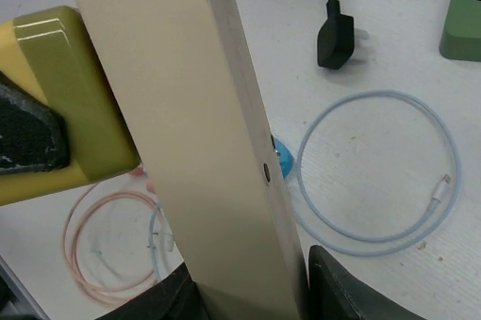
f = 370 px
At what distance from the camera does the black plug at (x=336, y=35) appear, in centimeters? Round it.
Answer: 28 centimeters
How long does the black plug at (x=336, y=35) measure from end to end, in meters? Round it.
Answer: 0.06 meters
